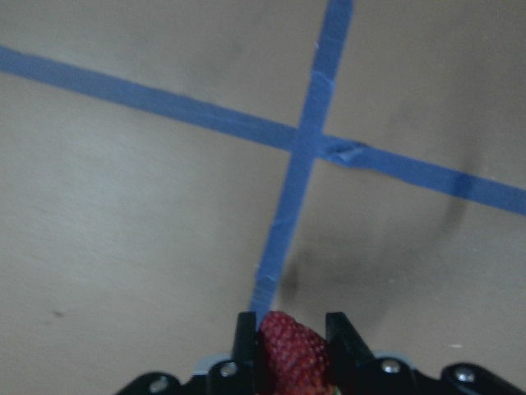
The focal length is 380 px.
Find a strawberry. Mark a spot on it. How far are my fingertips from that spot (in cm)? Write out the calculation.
Where the fingertips would meet: pixel (293, 336), depth ~ 16.0 cm
Strawberry: pixel (292, 351), depth ~ 13.7 cm
Ahead = object depth - fingertip depth = 13.7 - 16.0 = -2.3 cm
Right of the fingertips ~ -0.2 cm
Down from the fingertips ~ -0.3 cm
Straight-line distance = sqrt(ahead**2 + right**2 + down**2) = sqrt((-2.3)**2 + (-0.2)**2 + (-0.3)**2) = 2.3 cm
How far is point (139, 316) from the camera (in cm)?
19.3
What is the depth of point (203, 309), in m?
0.189
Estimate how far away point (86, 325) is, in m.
0.197
